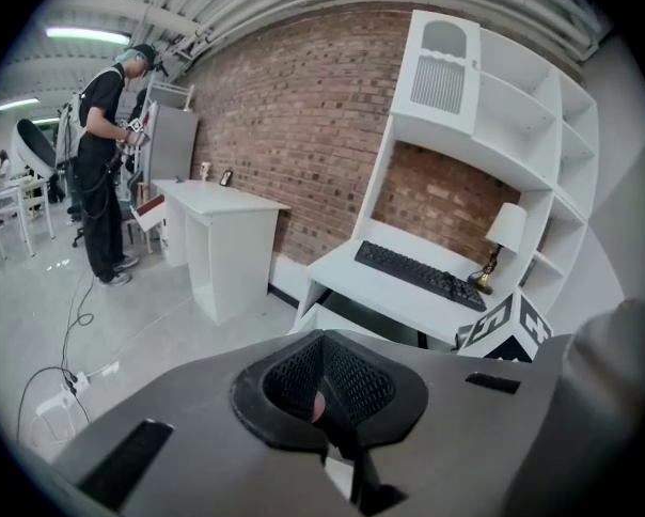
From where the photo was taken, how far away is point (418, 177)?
2.343ft

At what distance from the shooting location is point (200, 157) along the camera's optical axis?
4.616ft

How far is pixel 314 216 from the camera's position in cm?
102.9

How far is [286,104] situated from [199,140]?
134.6 centimetres

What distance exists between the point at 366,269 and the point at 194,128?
235.0 cm

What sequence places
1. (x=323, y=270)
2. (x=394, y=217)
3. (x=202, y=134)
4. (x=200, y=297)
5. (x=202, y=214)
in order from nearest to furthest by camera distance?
(x=323, y=270) < (x=202, y=214) < (x=394, y=217) < (x=200, y=297) < (x=202, y=134)

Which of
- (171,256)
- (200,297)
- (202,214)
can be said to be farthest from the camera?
(171,256)

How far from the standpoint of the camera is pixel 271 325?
3.502ft

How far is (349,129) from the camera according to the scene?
2.535 ft

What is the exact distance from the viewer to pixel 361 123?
0.735 meters

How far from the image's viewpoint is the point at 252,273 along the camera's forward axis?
1.026m

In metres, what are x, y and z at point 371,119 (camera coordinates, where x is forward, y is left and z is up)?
(0.706, -0.275, 0.772)

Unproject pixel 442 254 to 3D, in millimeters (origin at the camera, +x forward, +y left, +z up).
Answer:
(699, -593, 13)

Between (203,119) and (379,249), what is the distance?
2368 mm

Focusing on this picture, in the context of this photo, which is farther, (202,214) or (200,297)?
(200,297)

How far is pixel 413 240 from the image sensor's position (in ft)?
2.447

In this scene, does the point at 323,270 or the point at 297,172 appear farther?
the point at 297,172

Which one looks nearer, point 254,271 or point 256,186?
point 254,271

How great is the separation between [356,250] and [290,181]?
77.1cm

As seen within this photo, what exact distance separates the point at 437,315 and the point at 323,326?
28.6cm

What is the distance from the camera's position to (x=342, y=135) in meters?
0.799

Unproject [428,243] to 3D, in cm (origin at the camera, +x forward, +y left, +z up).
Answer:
(72.1, -52.7, 7.3)

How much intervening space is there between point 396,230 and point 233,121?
65.42 inches
